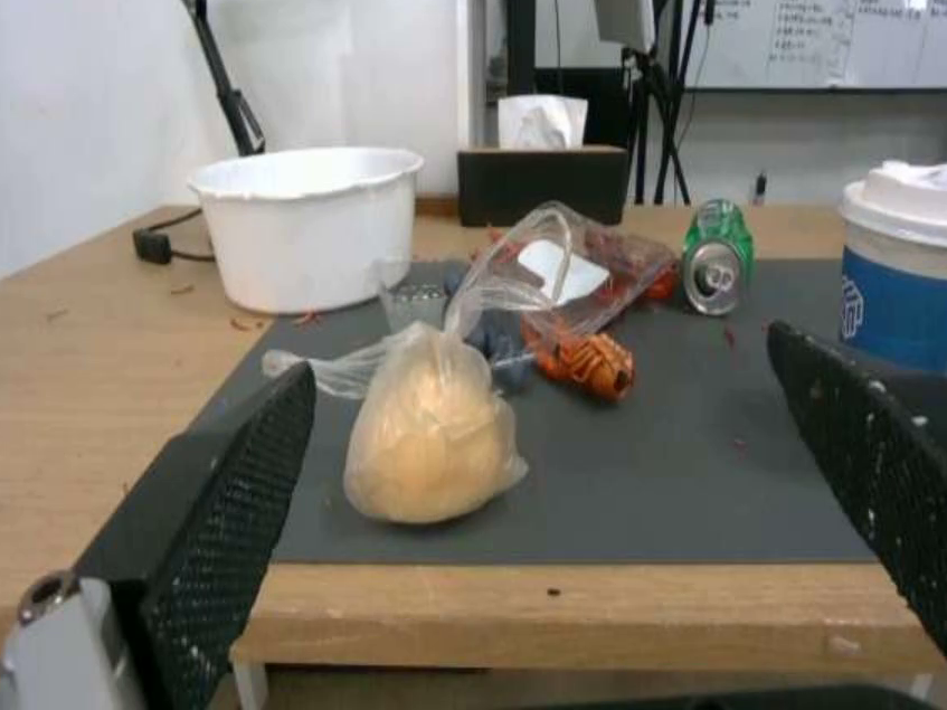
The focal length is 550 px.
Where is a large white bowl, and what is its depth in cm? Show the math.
Location: (301, 221)
Endpoints: (211, 241), (413, 218)
Apparent size = √((413 - 211)² + (241 - 218)²) = 203 px
True size ≈ 18.6 cm
Distance = focal length · true size / apparent size = 550 · 18.6 / 203 = 50.4 cm
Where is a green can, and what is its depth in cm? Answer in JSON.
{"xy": [718, 244], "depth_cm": 48.4}
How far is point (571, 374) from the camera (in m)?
0.384
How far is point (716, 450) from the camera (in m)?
0.333
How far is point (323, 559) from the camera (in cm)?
26.7
